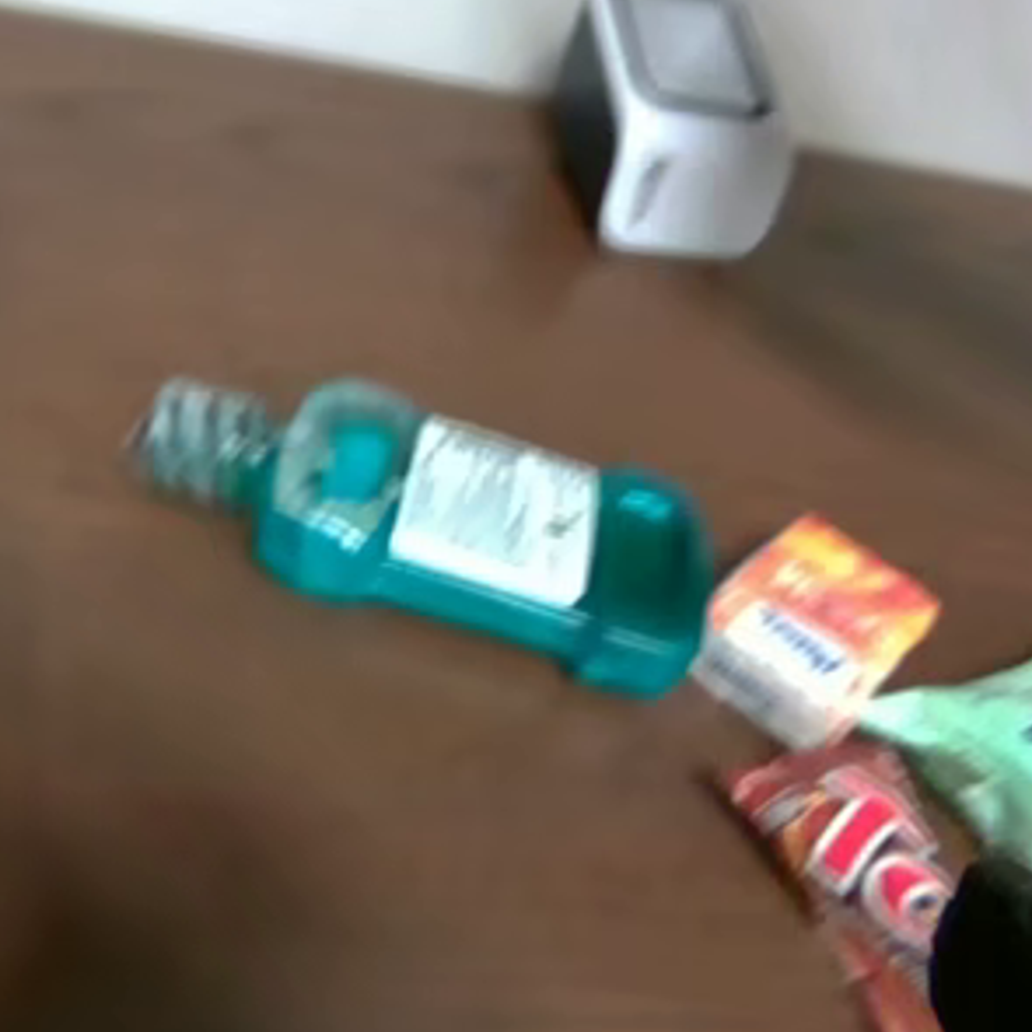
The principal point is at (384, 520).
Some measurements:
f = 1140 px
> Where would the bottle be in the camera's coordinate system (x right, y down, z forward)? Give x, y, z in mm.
(10, -1, 330)
